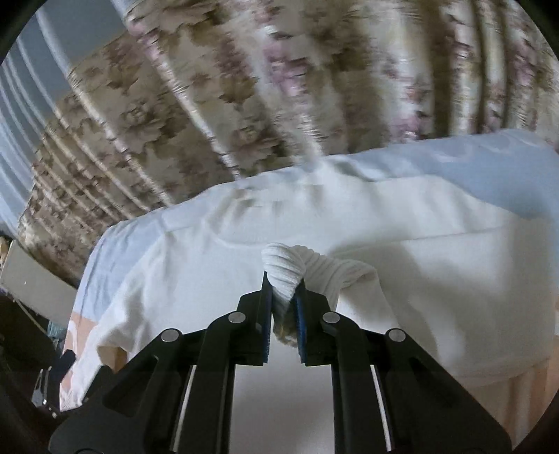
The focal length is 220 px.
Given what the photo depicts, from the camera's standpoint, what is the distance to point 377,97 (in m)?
0.361

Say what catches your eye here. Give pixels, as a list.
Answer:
- ribbed cuff [285,269]

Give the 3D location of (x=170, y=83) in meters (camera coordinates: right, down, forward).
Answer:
(-0.222, -0.282, 0.328)

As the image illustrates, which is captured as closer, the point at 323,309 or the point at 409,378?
the point at 409,378

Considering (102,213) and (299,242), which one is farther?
(102,213)

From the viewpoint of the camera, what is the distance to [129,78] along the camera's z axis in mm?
330

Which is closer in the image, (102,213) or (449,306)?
(449,306)

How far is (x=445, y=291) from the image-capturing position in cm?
11.8

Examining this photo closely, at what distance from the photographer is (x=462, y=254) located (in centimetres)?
11.9

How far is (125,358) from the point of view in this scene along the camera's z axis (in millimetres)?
187

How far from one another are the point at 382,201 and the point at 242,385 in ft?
0.672

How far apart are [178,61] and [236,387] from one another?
50.0 centimetres

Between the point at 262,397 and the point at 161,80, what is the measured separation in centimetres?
62.0

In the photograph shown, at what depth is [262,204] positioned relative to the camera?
0.250 m

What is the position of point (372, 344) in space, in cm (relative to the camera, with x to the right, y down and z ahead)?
(3.2, 4.2, 6.2)

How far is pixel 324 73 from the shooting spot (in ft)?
0.958

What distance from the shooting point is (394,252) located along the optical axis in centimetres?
15.5

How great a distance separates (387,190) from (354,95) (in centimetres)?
30.3
